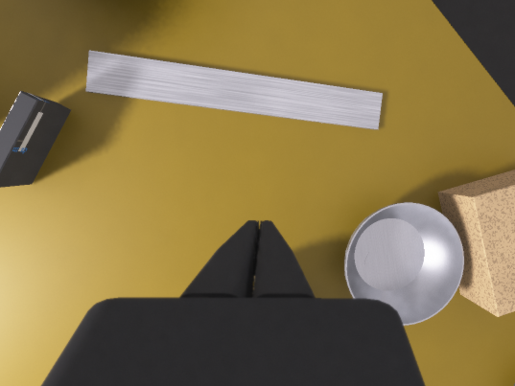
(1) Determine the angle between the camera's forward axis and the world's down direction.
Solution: 5 deg
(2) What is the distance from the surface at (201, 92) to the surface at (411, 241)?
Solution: 22 cm
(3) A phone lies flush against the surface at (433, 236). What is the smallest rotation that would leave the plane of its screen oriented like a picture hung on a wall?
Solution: 35 deg
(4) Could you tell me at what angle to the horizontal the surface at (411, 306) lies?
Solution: 62 deg
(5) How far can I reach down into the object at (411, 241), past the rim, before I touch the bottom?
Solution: 3 cm
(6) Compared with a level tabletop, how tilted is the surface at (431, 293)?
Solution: 62 deg
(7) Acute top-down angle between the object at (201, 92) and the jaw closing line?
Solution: 6 deg
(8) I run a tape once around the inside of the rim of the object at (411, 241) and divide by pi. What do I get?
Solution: 10 cm
